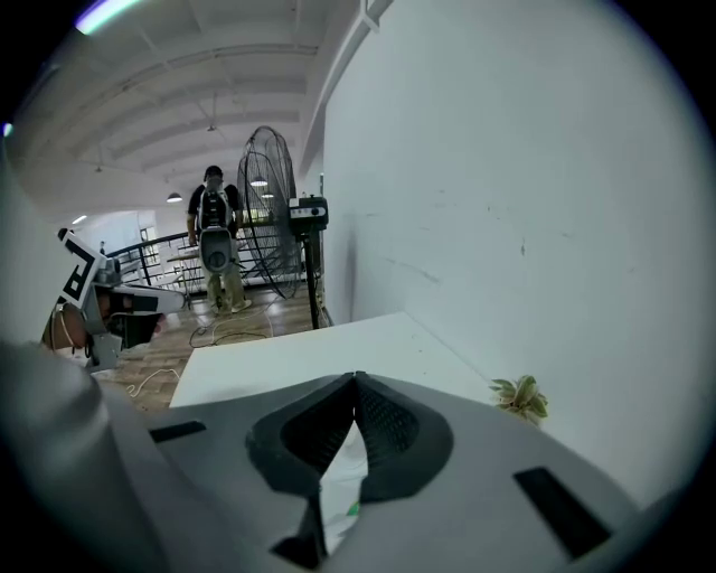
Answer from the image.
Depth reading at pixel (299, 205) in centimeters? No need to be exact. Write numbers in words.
Sixty-four centimetres.
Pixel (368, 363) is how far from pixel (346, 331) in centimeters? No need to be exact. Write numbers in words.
Eleven centimetres.
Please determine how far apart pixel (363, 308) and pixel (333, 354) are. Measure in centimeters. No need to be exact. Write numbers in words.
Forty-eight centimetres.
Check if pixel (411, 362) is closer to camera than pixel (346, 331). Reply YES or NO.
YES.
